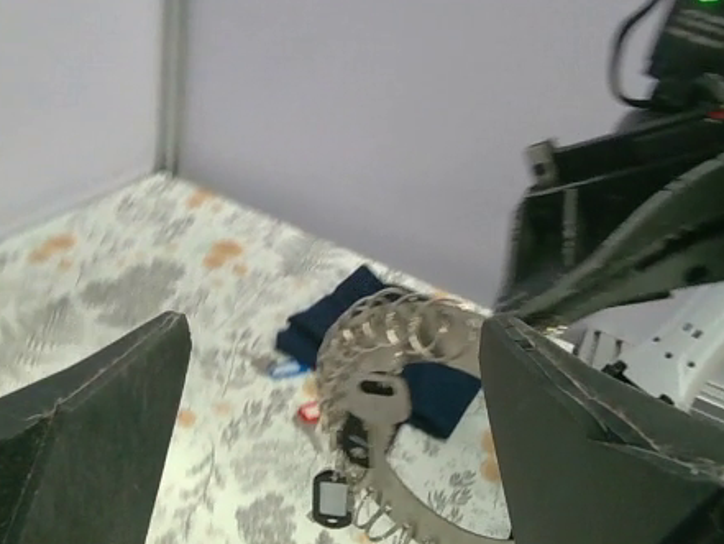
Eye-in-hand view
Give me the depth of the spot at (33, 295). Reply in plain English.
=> I'd estimate 73.3cm.
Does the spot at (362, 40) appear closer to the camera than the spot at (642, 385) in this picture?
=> no
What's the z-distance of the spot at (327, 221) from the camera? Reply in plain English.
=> That's 100.8cm.
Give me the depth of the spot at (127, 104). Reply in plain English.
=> 96.6cm from the camera.
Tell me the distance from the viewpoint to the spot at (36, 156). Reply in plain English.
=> About 84.6cm.
